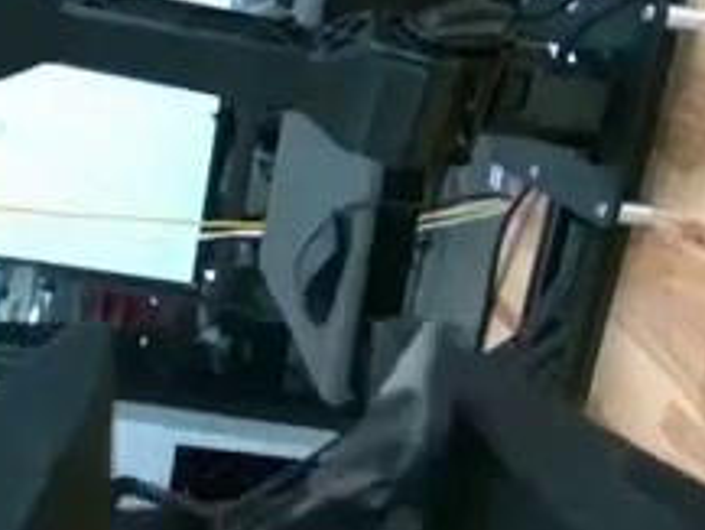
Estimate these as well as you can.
### With pixel <553, 190> as zero, what's the depth of pixel <251, 304>?
approx. 295.1 cm

### With pixel <495, 489> as zero, what's the depth of pixel <657, 92>?
approx. 51.9 cm

### With pixel <648, 495> as zero, what's the depth of pixel <21, 307>?
approx. 346.0 cm

### For this image, determine the depth of pixel <274, 27>.
approx. 58.1 cm

